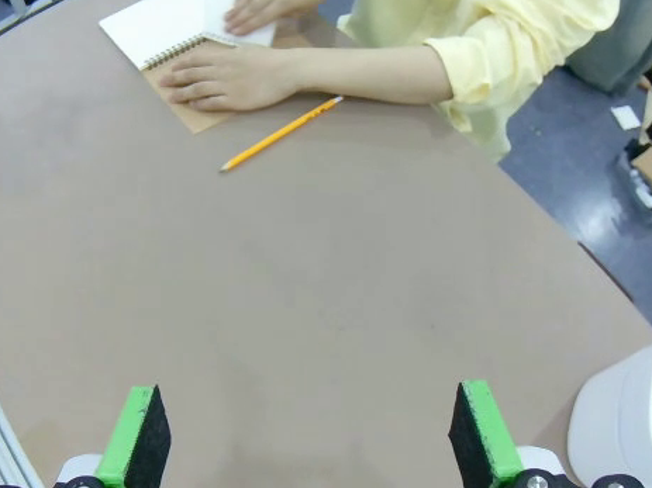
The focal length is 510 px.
Query: What distance separates pixel (316, 241) from the open spiral notebook @ (157, 21)? Answer in inches.
Result: Approximately 16.2 inches.
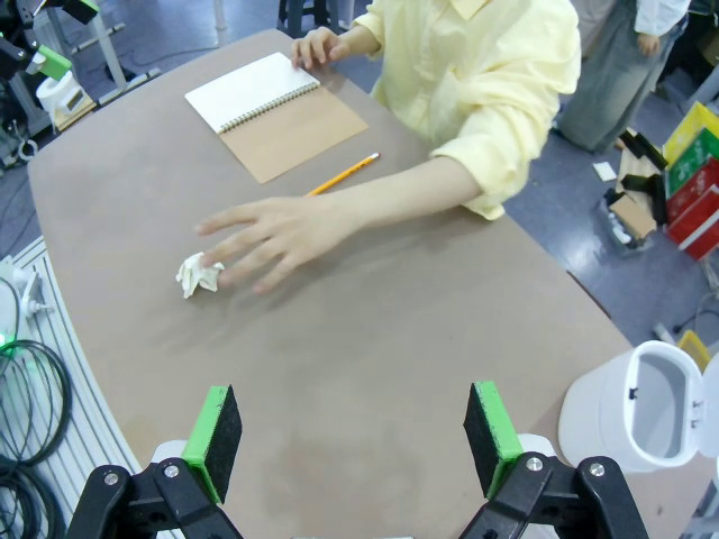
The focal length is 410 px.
Query: What distance separates pixel (683, 460) from the paper @ (197, 274)? Answer in inches.
Result: Approximately 23.2 inches.
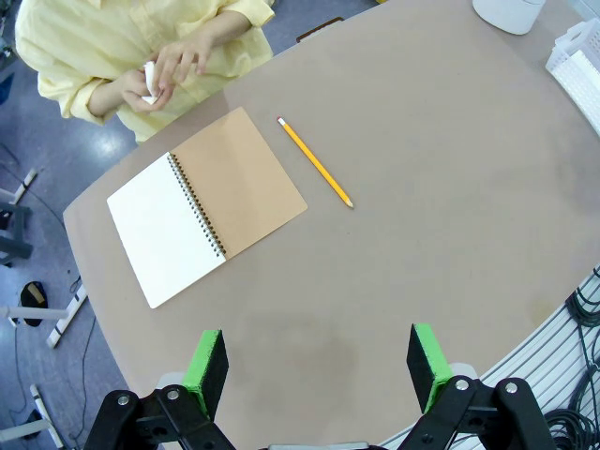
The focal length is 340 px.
Query: What distance separates the notebook @ (204, 205) from the table @ (441, 207)? Answer in inches.
Result: Approximately 13.5 inches.
